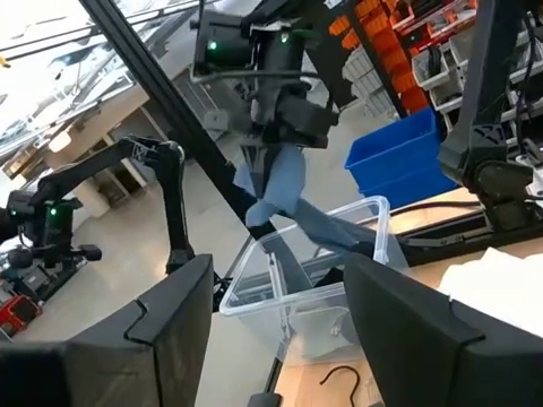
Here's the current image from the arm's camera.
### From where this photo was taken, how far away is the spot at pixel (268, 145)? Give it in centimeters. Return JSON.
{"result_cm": 44.0}

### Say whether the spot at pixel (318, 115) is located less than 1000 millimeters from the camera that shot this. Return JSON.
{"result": true}

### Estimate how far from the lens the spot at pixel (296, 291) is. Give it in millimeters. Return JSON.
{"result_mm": 715}

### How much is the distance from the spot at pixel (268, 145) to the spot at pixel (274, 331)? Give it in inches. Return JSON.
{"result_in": 11.1}

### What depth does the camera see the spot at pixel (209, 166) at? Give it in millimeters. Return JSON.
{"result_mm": 633}

